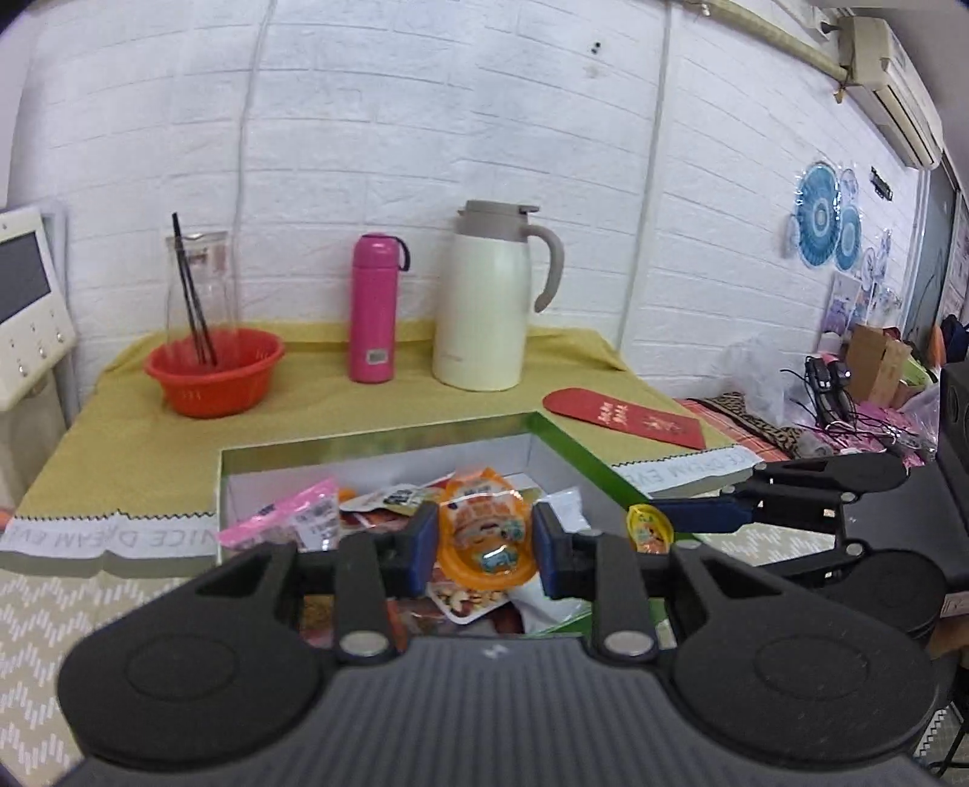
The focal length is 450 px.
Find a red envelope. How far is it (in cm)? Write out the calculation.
Pixel: (625, 419)
Opposite edges: (547, 395), (704, 438)
Apparent size = √((704 - 547)² + (438 - 395)²) = 163 px
Actual size ≈ 22.9 cm
Depth = focal length × actual size / apparent size = 450 × 22.9 / 163 = 63.2 cm
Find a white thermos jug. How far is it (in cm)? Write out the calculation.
Pixel: (487, 296)
Opposite edges: (468, 390), (521, 203)
Apparent size = √((521 - 468)² + (390 - 203)²) = 194 px
Actual size ≈ 26.5 cm
Depth = focal length × actual size / apparent size = 450 × 26.5 / 194 = 61.5 cm
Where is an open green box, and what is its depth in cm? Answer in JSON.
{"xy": [376, 448], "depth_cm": 34.4}
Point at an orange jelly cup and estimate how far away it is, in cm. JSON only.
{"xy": [484, 536], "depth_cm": 15.3}
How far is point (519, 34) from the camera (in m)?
0.526
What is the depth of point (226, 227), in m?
0.500
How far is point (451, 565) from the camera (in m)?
0.147
